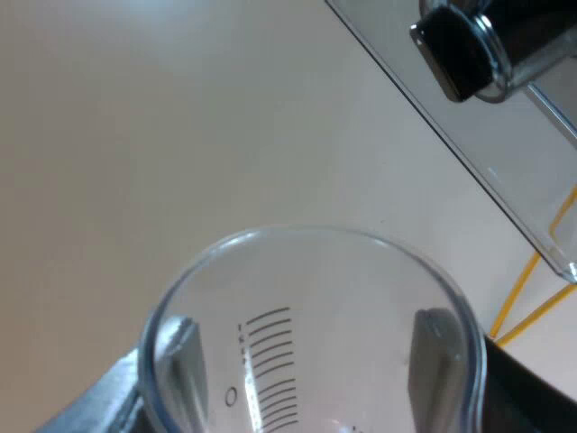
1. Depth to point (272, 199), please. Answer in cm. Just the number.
78.6
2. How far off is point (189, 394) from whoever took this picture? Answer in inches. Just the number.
4.1
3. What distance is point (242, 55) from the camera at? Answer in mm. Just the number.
809
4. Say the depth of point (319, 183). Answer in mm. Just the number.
797
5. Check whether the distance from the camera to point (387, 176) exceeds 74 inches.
No.
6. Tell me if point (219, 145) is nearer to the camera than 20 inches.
No.
